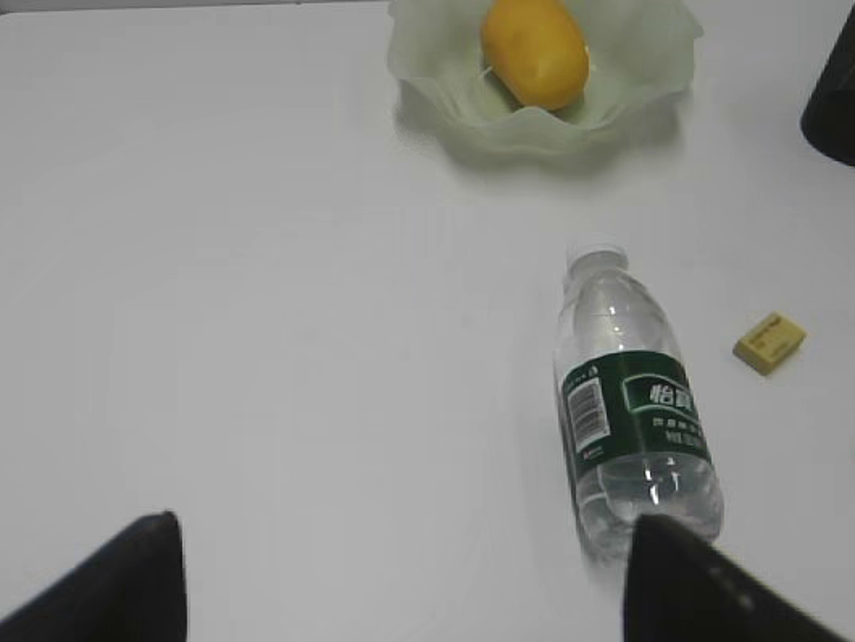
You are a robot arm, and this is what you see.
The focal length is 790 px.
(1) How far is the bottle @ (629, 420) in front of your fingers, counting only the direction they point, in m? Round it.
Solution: 0.22m
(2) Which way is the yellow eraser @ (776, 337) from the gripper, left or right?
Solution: right
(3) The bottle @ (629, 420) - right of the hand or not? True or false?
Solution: true
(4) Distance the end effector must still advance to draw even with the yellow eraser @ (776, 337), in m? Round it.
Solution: 0.31m
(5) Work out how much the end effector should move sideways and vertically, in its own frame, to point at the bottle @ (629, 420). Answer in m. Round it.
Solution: 0.10m to the right, 0.07m down
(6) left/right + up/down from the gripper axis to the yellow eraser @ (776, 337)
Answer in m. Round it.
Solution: 0.21m to the right, 0.07m down
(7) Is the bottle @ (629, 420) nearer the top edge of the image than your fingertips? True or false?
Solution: true
